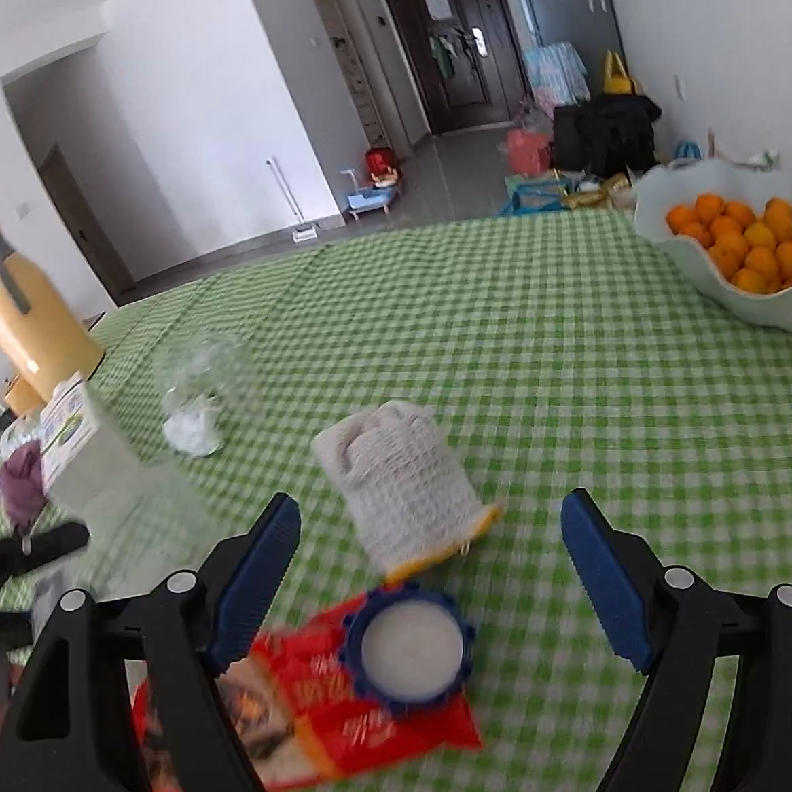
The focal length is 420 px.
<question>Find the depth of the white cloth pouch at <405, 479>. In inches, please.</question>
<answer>6.4 in</answer>
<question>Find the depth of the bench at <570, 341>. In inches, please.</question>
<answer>10.2 in</answer>
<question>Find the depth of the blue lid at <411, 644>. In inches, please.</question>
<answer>5.3 in</answer>
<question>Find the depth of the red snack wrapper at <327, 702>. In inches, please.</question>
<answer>5.0 in</answer>
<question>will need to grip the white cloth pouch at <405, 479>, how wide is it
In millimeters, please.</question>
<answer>51 mm</answer>
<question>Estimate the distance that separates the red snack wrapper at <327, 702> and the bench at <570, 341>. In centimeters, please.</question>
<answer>24.2 cm</answer>
